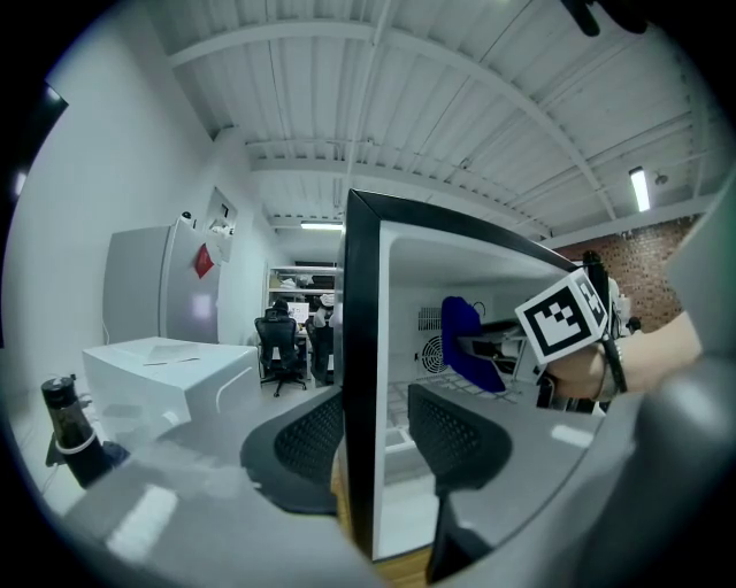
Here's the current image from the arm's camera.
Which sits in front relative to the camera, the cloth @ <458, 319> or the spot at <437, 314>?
cloth @ <458, 319>
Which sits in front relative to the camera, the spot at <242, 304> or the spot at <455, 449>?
spot at <455, 449>
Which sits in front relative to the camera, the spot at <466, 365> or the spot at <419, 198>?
spot at <466, 365>
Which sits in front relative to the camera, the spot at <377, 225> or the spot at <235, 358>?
spot at <377, 225>
